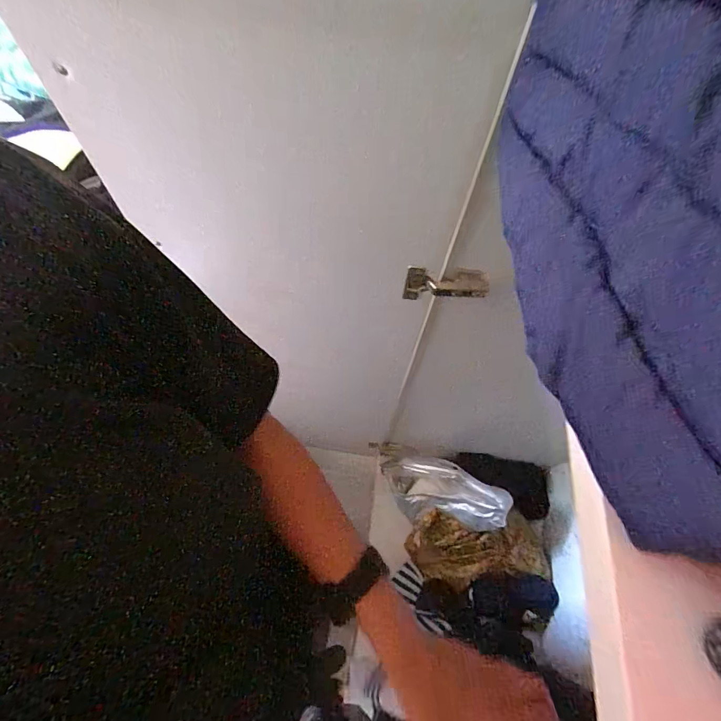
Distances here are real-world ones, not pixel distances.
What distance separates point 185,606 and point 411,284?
0.391 m

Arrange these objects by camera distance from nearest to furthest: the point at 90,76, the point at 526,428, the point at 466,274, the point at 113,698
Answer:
1. the point at 113,698
2. the point at 90,76
3. the point at 466,274
4. the point at 526,428

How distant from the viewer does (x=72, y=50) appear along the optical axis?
0.303 m

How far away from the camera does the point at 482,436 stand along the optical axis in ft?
3.444

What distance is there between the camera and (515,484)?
1100 mm

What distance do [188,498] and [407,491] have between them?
0.880 m

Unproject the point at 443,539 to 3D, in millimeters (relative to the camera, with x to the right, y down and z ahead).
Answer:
(216, 467, 1025)

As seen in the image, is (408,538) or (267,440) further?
(408,538)

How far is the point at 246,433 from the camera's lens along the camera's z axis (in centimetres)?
34.7

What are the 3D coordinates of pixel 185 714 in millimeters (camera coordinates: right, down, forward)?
(-129, 260, 288)

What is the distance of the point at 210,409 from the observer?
33.4 centimetres

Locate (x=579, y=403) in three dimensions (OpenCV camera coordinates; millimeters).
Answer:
(69, 13, 123)

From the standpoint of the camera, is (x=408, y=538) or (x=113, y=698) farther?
(x=408, y=538)

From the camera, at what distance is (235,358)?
0.325m

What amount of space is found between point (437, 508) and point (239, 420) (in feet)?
2.731

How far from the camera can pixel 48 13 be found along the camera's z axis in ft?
0.925

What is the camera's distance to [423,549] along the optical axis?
103.8cm

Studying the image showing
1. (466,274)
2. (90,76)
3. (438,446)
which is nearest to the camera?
(90,76)

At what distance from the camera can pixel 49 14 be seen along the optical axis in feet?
0.926

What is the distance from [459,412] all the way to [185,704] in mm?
835

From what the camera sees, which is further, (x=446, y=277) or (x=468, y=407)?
(x=468, y=407)

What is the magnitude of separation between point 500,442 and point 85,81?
1.042 m

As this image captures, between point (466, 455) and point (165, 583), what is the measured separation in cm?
93.2
